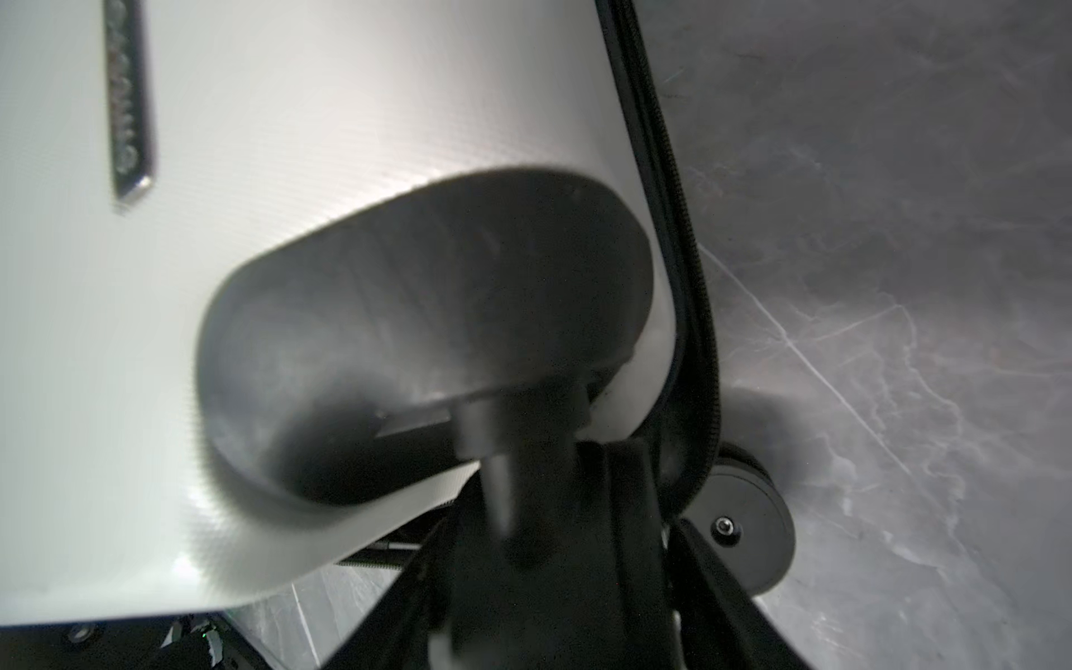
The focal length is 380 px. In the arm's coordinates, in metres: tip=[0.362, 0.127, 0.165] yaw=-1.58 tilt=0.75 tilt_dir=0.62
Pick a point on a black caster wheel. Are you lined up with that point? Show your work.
Black caster wheel: at (738, 512)
Spot straight below the gripper: (555, 538)
Offset right in the image ≈ 0.035 m
Offset up in the image ≈ -0.023 m, after correcting for the viewing angle (in raw pixels, the point is above the landing spot)
Image right, in the arm's axes = (cos(yaw), sin(yaw)) = (cos(-1.58), sin(-1.58)) = (-0.009, -1.000)
Image up, in the arm's axes = (-sin(yaw), cos(yaw)) = (1.000, -0.009)
Move = offset right * image right + offset up * image up = 0.035 * (-0.009, -1.000) + (-0.023) * (1.000, -0.009) = (-0.023, -0.035) m
New position = tip + move = (0.362, 0.127) + (-0.023, -0.035) = (0.339, 0.092) m
Length of the move = sqrt((-0.023)^2 + (-0.035)^2) = 0.042 m
Lined up (within 0.02 m)? 0.042 >= 0.02, so no
